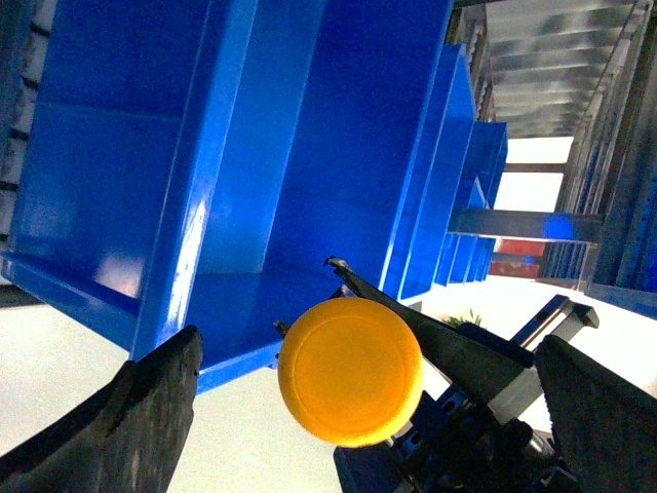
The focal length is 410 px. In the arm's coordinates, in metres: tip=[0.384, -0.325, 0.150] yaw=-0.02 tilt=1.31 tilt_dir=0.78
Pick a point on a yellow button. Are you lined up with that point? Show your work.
Yellow button: at (350, 359)
Going straight down, the gripper lands at: (302, 338)
Offset right in the picture: about 0.006 m
Offset up in the picture: about -0.005 m
Picture right, in the arm's axes = (cos(yaw), sin(yaw)) = (cos(-0.02), sin(-0.02)) = (1.000, -0.020)
Picture up, in the arm's axes = (-sin(yaw), cos(yaw)) = (0.020, 1.000)
Move = offset right * picture right + offset up * picture up = 0.006 * (1.000, -0.020) + (-0.005) * (0.020, 1.000) = (0.006, -0.005) m
Target = tip + move = (0.384, -0.325) + (0.006, -0.005) = (0.390, -0.330) m
Length of the move = sqrt(0.006^2 + (-0.005)^2) = 0.008 m
Lined up (within 0.02 m)? 0.008 < 0.02, so yes
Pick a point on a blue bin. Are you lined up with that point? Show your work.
Blue bin: at (206, 163)
Going straight down, the gripper lands at: (302, 338)
Offset right in the picture: about 0.046 m, ignoring height (the point only appears left of the landing spot because of the viewpoint)
Offset up in the picture: about 0.082 m
Picture right, in the arm's axes = (cos(yaw), sin(yaw)) = (cos(-0.02), sin(-0.02)) = (1.000, -0.020)
Picture up, in the arm's axes = (-sin(yaw), cos(yaw)) = (0.020, 1.000)
Move = offset right * picture right + offset up * picture up = 0.046 * (1.000, -0.020) + 0.082 * (0.020, 1.000) = (0.048, 0.081) m
Target = tip + move = (0.384, -0.325) + (0.048, 0.081) = (0.432, -0.244) m
Length of the move = sqrt(0.048^2 + 0.081^2) = 0.094 m
Lined up (within 0.02 m)? 0.094 >= 0.02, so no
